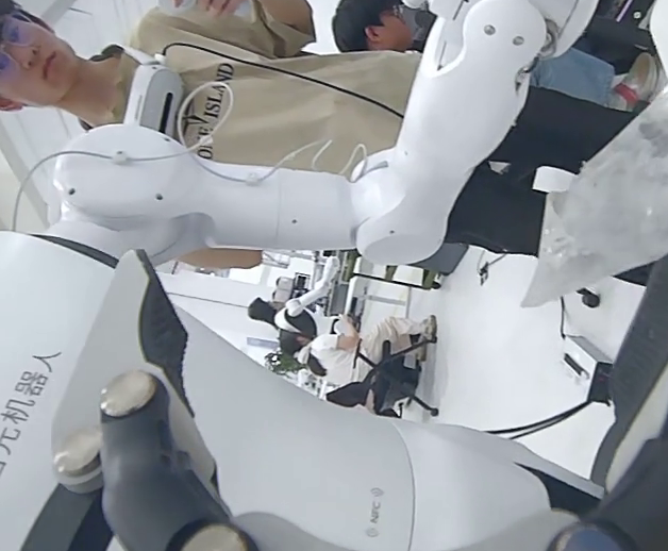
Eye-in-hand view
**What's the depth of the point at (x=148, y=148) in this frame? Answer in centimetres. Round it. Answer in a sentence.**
Looking through the camera, the point at (x=148, y=148) is about 49cm away.

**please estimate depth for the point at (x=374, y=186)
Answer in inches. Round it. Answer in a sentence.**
Along the camera's viewing axis, the point at (x=374, y=186) is 19in out.

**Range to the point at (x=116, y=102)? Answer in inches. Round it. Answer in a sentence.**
From the viewpoint of this photo, the point at (x=116, y=102) is 35in away.

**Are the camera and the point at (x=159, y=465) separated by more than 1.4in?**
Yep.

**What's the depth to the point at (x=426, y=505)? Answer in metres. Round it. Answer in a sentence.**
The point at (x=426, y=505) has a depth from the camera of 0.47m.

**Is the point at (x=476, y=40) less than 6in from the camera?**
Nope.

